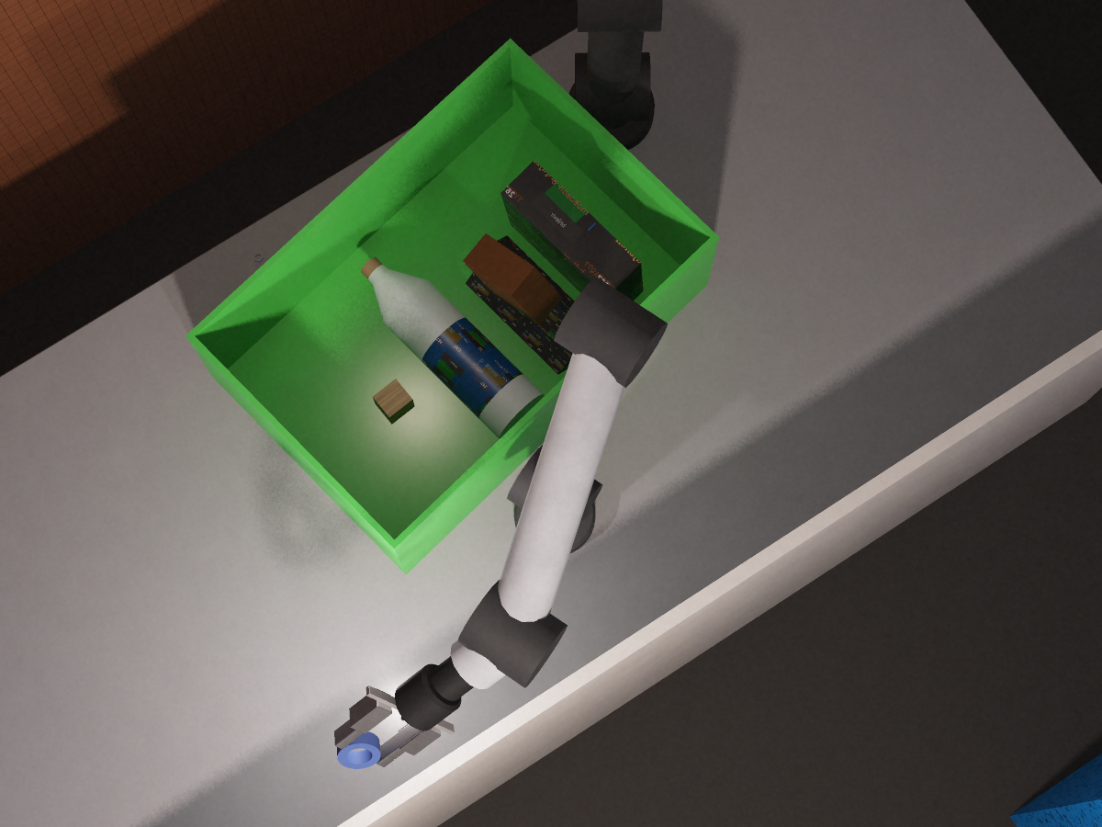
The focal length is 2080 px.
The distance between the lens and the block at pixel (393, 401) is 9.5 feet.
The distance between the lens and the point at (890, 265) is 9.8 feet.
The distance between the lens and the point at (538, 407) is 8.9 feet.
